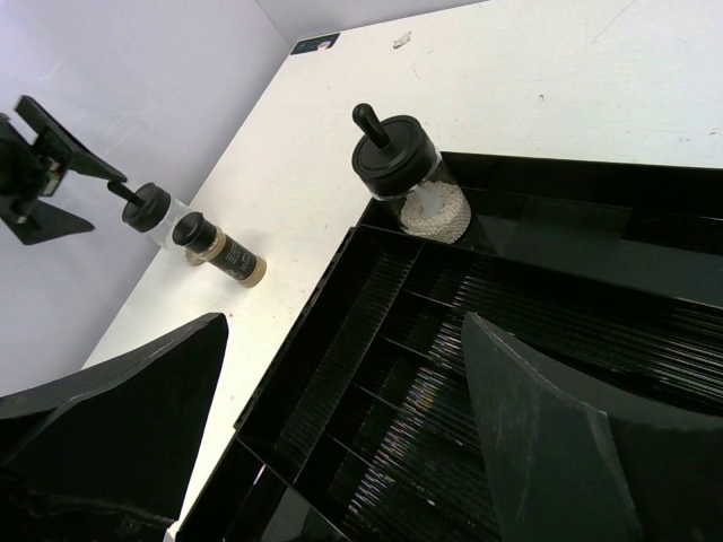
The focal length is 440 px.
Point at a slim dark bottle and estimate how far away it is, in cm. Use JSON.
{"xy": [201, 237], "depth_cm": 45.9}
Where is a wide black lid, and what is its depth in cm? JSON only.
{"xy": [395, 155], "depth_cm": 32.5}
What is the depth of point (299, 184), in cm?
57.8
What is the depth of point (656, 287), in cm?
29.4
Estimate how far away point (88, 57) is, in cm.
60.5
